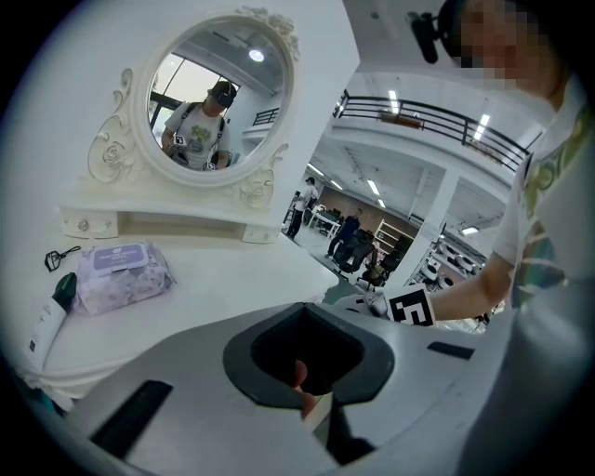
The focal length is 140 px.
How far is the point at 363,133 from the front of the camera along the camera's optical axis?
7.549 ft

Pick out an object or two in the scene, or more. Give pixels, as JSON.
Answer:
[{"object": "oval mirror", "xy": [218, 101]}]

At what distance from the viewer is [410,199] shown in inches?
143.77

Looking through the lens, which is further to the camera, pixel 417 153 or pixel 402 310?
pixel 417 153

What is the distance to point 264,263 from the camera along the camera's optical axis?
1.430 feet

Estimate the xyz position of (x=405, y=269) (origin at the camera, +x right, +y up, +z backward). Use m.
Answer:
(1.611, -0.505, -1.807)

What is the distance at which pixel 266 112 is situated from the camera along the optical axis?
3.76 metres

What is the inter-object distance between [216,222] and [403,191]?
189.23 inches

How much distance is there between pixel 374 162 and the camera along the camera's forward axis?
312.0cm

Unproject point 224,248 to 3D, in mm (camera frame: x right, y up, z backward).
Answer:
(-235, -39, -405)

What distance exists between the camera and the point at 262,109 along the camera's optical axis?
3.69 meters

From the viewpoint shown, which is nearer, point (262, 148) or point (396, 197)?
point (262, 148)

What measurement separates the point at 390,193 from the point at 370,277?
3.09 m

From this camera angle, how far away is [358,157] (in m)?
3.38

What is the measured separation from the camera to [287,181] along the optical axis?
2.102 feet

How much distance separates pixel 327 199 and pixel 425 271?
387.3cm

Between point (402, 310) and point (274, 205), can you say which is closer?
point (402, 310)

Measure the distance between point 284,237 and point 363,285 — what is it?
2.98m
